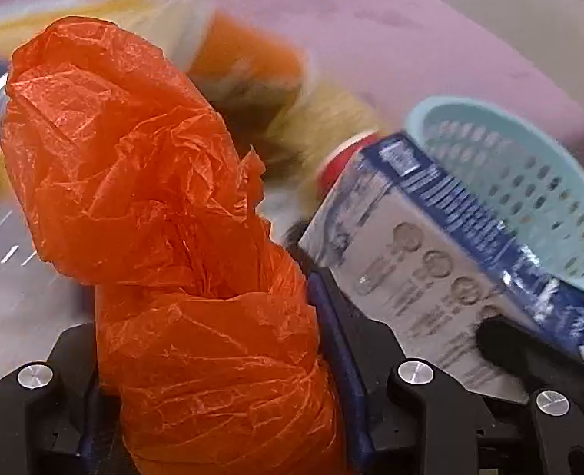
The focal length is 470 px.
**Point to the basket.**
(536, 197)

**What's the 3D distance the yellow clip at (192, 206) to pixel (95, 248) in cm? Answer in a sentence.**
The camera can't see the yellow clip from here.

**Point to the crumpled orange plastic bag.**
(144, 197)

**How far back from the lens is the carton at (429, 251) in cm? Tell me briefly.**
Close to 17.0 centimetres.

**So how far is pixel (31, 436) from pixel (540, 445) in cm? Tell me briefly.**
roughly 8.2 centimetres

